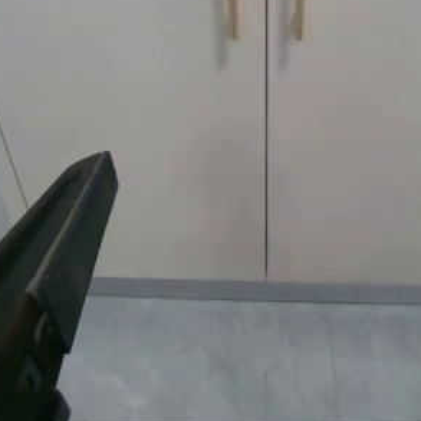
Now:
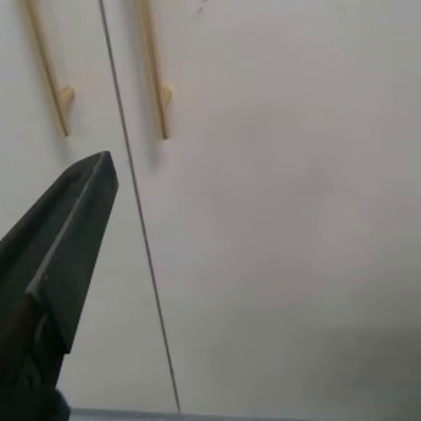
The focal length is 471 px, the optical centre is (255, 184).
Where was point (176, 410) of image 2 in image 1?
[263, 278]
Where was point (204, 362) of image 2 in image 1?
[290, 227]
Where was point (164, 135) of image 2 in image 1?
[299, 38]
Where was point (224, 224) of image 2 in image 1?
[322, 107]
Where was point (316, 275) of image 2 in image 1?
[379, 147]
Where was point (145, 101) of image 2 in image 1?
[285, 16]
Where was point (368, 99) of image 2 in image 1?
out of view
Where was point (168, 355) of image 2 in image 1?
[264, 222]
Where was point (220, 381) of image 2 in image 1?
[299, 245]
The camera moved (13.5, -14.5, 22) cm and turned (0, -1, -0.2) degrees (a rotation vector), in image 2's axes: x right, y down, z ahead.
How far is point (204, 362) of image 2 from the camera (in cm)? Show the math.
Same point in image 1: (290, 227)
Lens distortion: small
With the camera's turn undone = (290, 227) rotated by (0, 1, 0.2) degrees = (298, 227)
Parallax in y = 227 - 362 = -135 px
Pixels from centre = 227 - 184 = 43 px
Depth = (focal length * move down - pixels from centre * move ahead) / parallax = (471 * (-14.5) - 43 * 22) / (-135) = (-6829.5 - 946) / (-135) = -7775.5 / (-135) = 57.6 cm
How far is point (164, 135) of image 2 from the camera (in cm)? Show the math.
Same point in image 1: (299, 38)
Lens distortion: small
With the camera's turn undone = (299, 38) rotated by (0, 1, 0.2) degrees = (308, 38)
Parallax in x = 308 - 164 = 144 px
Pixels from centre = 308 - 255 = 53 px
Depth = (focal length * move right - pixels from centre * move ahead) / parallax = (471 * 13.5 - 53 * 22) / 144 = (6358.5 - 1166) / 144 = 5192.5 / 144 = 36.1 cm
